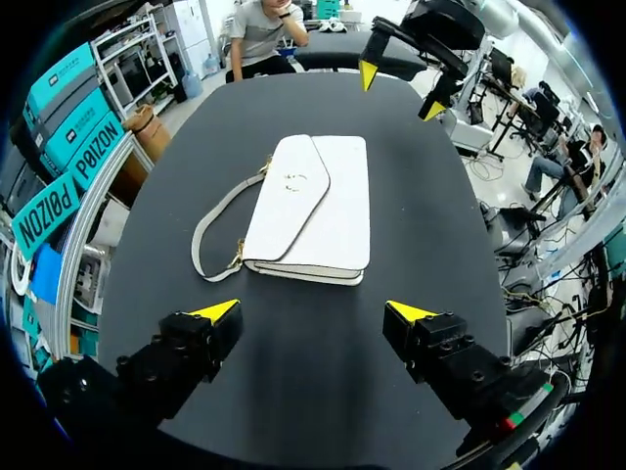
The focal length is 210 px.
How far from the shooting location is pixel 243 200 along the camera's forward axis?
0.30 m

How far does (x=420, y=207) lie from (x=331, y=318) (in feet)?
0.67

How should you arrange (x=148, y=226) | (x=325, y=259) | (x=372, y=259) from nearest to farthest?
(x=325, y=259) < (x=372, y=259) < (x=148, y=226)

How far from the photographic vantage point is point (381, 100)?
0.44 meters

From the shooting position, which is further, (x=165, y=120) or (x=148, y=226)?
(x=165, y=120)

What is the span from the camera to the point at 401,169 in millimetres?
316

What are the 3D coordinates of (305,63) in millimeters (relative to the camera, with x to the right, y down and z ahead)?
(-35, -866, 794)

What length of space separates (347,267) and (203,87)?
4096 millimetres

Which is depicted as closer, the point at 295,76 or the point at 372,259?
the point at 372,259

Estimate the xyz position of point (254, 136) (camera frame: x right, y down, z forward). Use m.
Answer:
(-0.118, -0.197, 0.379)

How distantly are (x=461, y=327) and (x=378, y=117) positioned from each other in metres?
0.45

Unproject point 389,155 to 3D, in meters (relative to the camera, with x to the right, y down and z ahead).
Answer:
(0.137, -0.139, 0.333)

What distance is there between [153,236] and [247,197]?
0.19 metres

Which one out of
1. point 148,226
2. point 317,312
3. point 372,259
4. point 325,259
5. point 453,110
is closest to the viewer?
point 325,259

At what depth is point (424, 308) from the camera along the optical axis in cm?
21.5

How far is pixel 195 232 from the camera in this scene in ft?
0.91

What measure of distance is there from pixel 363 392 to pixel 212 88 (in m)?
3.88

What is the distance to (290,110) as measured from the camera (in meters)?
0.42

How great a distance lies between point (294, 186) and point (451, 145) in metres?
0.38

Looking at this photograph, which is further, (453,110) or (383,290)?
(453,110)

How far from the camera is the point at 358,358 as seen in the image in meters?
0.20

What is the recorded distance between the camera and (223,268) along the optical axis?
25.3 centimetres

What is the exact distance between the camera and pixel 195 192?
31.9 centimetres
